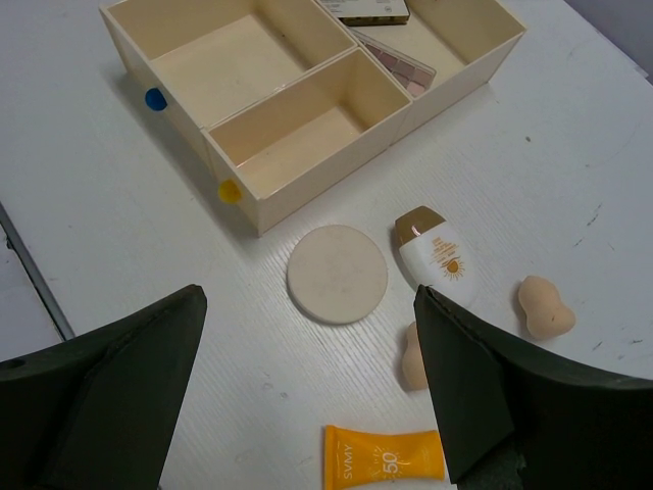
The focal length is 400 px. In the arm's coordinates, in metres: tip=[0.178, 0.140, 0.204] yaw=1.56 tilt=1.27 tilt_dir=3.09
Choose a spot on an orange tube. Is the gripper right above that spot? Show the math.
Orange tube: pixel (359, 458)
Spot straight below the gripper: (284, 357)
Error right in the picture ≈ 0.058 m
Error up in the picture ≈ -0.073 m
Picture right, in the arm's axes = (cos(yaw), sin(yaw)) = (cos(1.56), sin(1.56)) = (0.011, 1.000)
Picture up, in the arm's axes = (-sin(yaw), cos(yaw)) = (-1.000, 0.011)
Move = error right * picture right + error up * picture up = 0.058 * (0.011, 1.000) + (-0.073) * (-1.000, 0.011) = (0.074, 0.057) m
New position = tip + move = (0.178, 0.140) + (0.074, 0.057) = (0.252, 0.197) m
Length of the move = sqrt(0.074^2 + 0.057^2) = 0.093 m
Lined up (within 0.02 m)? 0.093 >= 0.02, so no
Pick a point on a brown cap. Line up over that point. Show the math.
Brown cap: pixel (422, 218)
Spot straight below the gripper: (284, 357)
Error right in the picture ≈ 0.120 m
Error up in the picture ≈ 0.123 m
Picture right, in the arm's axes = (cos(yaw), sin(yaw)) = (cos(1.56), sin(1.56)) = (0.011, 1.000)
Picture up, in the arm's axes = (-sin(yaw), cos(yaw)) = (-1.000, 0.011)
Move = error right * picture right + error up * picture up = 0.120 * (0.011, 1.000) + 0.123 * (-1.000, 0.011) = (-0.122, 0.121) m
New position = tip + move = (0.178, 0.140) + (-0.122, 0.121) = (0.056, 0.261) m
Length of the move = sqrt((-0.122)^2 + 0.121^2) = 0.172 m
Lined up already (within 0.02 m)? 0.172 >= 0.02, so no
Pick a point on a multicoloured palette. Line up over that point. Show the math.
Multicoloured palette: pixel (415, 77)
Spot straight below the gripper: (284, 357)
Error right in the picture ≈ 0.129 m
Error up in the picture ≈ 0.300 m
Picture right, in the arm's axes = (cos(yaw), sin(yaw)) = (cos(1.56), sin(1.56)) = (0.011, 1.000)
Picture up, in the arm's axes = (-sin(yaw), cos(yaw)) = (-1.000, 0.011)
Move = error right * picture right + error up * picture up = 0.129 * (0.011, 1.000) + 0.300 * (-1.000, 0.011) = (-0.299, 0.132) m
New position = tip + move = (0.178, 0.140) + (-0.299, 0.132) = (-0.121, 0.272) m
Length of the move = sqrt((-0.299)^2 + 0.132^2) = 0.327 m
Lined up already (within 0.02 m)? 0.327 >= 0.02, so no
